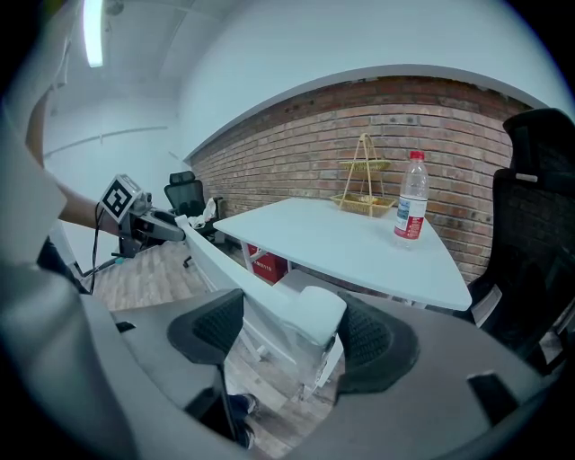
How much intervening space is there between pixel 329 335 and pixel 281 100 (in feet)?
3.609

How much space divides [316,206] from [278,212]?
8.16 inches

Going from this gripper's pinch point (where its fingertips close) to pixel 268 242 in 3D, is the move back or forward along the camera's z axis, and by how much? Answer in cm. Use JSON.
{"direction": "forward", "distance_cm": 26.4}

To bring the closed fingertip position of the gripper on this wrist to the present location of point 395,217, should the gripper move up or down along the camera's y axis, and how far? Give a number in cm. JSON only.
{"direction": "up", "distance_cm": 8.7}

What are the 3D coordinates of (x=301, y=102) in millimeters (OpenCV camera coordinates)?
(85, -793, 691)

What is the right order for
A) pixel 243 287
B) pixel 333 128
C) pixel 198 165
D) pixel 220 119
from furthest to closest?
pixel 198 165
pixel 220 119
pixel 333 128
pixel 243 287

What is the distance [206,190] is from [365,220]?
2.230 m

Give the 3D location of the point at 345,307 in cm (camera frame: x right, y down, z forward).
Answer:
(3.4, 4.8, 7.0)

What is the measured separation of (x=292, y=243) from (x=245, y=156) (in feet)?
3.727

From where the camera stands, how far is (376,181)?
62.0 centimetres

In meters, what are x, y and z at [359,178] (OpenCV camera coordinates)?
(0.389, -0.262, 0.666)

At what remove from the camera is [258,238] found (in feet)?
1.294

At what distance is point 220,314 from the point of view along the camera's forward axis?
64mm

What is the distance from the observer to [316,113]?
0.671 m

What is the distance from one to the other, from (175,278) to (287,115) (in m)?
1.885

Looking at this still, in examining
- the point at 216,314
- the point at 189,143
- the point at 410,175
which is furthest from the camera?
the point at 189,143

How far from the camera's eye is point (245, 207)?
4.548ft

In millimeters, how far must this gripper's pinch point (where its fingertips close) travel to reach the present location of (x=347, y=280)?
179

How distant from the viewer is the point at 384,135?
1.685ft

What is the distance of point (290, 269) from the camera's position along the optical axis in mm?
1064

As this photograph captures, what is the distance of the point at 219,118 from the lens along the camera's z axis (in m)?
1.011

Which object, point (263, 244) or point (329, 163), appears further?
point (329, 163)

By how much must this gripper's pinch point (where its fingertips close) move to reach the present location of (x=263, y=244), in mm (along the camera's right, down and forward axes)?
(-59, -4, 253)

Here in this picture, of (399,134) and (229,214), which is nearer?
(399,134)

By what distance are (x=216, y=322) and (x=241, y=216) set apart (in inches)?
24.07

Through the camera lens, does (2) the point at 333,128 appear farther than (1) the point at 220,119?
No

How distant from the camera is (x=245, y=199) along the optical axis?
1344mm
